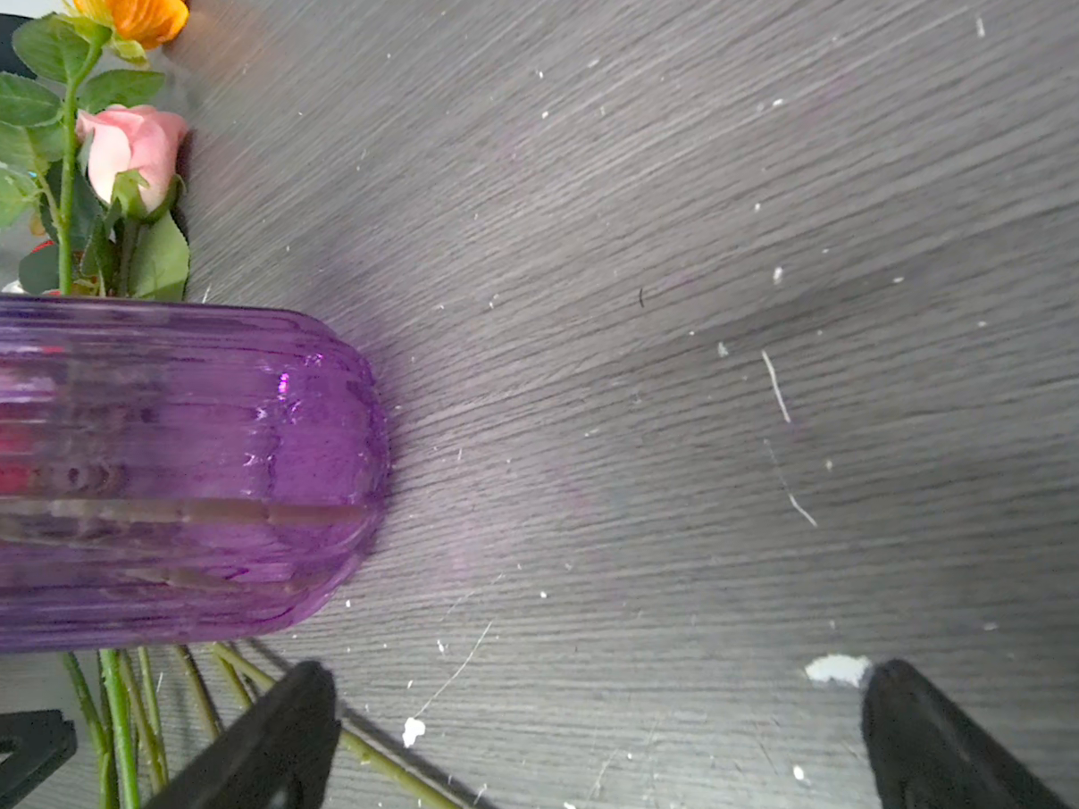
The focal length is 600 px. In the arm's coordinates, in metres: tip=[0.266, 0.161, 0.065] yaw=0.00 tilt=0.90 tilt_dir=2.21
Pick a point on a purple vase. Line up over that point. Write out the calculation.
Purple vase: at (67, 472)
Where the gripper would land: (744, 624)
Offset right in the image ≈ -0.142 m
Offset up in the image ≈ 0.033 m
Image right, in the arm's axes = (cos(yaw), sin(yaw)) = (cos(0.00), sin(0.00)) = (1.000, 0.000)
Image up, in the arm's axes = (-sin(yaw), cos(yaw)) = (0.000, 1.000)
Move = offset right × image right + offset up × image up = -0.142 × (1.000, 0.000) + 0.033 × (0.000, 1.000) = (-0.142, 0.033) m
Target = tip + move = (0.266, 0.161) + (-0.142, 0.033) = (0.124, 0.194) m
Length of the move = √((-0.142)² + 0.033²) = 0.146 m
Already lined up (within 0.02 m)? 0.146 ≥ 0.02, so no
